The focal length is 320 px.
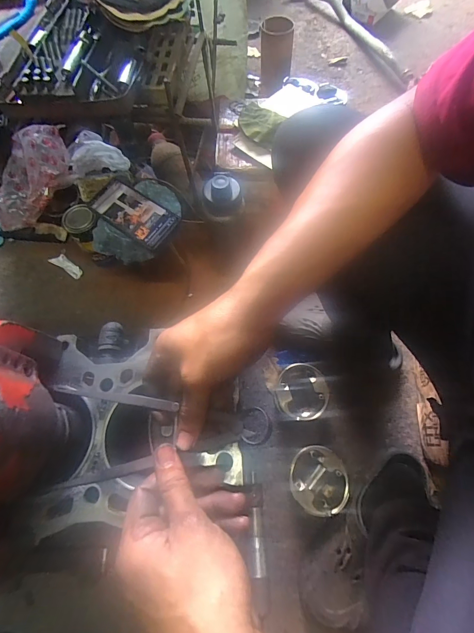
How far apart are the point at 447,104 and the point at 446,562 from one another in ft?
1.236

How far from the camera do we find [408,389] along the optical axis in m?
0.642

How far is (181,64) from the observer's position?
1.882 ft

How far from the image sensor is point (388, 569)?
0.396 m

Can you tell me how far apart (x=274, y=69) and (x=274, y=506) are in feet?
4.013

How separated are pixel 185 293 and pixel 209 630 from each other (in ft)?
1.941

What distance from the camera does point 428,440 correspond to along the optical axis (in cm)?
58.9

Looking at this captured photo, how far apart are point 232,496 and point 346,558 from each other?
357mm

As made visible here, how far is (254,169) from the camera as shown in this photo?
0.655 meters

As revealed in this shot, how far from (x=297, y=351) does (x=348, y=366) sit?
104 millimetres

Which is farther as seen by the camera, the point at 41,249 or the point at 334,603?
the point at 41,249

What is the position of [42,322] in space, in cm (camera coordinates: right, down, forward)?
(-42.1, 0.5, 72.4)

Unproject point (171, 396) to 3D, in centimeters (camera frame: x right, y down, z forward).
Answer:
(-5.8, 6.8, 30.7)

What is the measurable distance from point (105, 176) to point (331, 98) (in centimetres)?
68.4

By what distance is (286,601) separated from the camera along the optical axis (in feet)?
1.793

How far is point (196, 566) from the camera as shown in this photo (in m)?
0.214

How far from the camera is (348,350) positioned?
0.657m

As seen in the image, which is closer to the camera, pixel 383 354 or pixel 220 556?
pixel 220 556

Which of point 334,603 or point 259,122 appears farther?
point 259,122

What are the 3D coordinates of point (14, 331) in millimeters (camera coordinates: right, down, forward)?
(-192, 9, 290)

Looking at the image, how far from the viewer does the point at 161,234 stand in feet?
1.775

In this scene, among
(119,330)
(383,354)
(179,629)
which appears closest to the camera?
(179,629)

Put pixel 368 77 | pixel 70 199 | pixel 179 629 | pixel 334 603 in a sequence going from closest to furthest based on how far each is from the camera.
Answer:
pixel 179 629, pixel 334 603, pixel 70 199, pixel 368 77
